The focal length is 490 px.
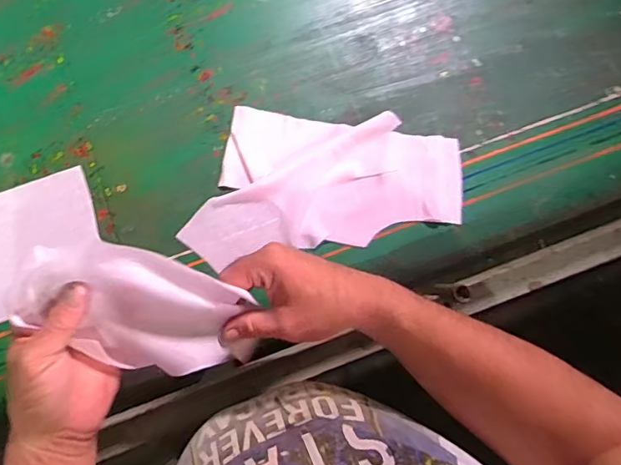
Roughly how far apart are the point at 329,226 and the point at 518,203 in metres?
0.25

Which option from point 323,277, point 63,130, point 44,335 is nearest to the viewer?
point 44,335

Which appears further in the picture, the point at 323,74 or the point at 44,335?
the point at 323,74

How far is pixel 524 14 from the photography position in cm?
72.9

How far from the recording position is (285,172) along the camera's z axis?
61.6cm

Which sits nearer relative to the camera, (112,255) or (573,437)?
(112,255)

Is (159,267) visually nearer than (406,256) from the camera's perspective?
Yes

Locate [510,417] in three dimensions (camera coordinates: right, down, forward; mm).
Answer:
(156, 147, 451)

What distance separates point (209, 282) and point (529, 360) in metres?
0.27

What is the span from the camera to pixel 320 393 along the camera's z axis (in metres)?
0.47

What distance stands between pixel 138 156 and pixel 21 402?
0.35 metres

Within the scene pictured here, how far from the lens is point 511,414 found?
449 mm

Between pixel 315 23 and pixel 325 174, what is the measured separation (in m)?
0.23

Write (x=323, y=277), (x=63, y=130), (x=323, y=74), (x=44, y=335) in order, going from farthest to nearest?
1. (x=323, y=74)
2. (x=63, y=130)
3. (x=323, y=277)
4. (x=44, y=335)

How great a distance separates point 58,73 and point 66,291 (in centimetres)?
39.9

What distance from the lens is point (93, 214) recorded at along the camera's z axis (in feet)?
1.87

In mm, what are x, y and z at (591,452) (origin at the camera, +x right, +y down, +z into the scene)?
(202, 160, 430)

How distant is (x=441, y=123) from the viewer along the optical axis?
676 mm

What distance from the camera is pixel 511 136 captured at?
0.68m

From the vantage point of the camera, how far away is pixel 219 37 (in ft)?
2.10

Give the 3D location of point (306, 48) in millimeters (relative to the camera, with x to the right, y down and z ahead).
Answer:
(-7, -258, 667)

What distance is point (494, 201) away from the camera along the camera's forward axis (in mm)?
665

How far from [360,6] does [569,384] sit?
52.5cm
